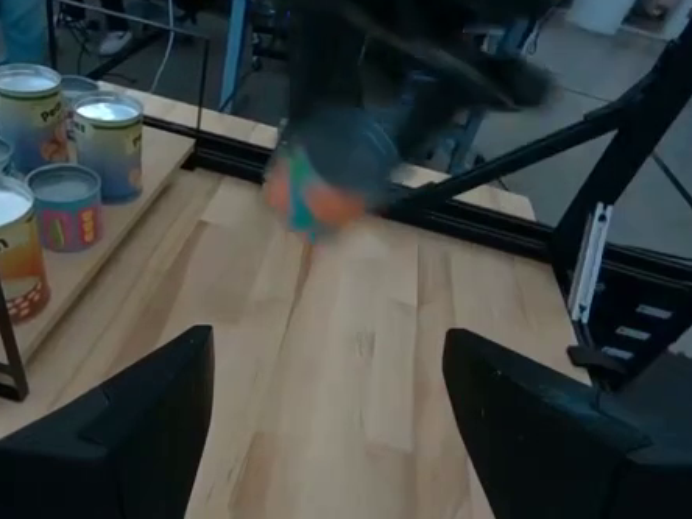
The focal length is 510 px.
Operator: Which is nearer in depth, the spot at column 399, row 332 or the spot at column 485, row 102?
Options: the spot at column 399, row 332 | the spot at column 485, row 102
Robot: the spot at column 485, row 102
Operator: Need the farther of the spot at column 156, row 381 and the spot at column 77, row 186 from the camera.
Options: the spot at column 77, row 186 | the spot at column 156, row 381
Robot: the spot at column 77, row 186
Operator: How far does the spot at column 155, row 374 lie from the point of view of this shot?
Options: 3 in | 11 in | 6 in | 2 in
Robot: 3 in
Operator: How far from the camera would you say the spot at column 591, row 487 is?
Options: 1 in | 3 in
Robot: 3 in
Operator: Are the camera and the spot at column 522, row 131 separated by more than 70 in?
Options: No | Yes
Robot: Yes
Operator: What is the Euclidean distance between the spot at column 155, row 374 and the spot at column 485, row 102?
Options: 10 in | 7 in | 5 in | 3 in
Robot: 10 in
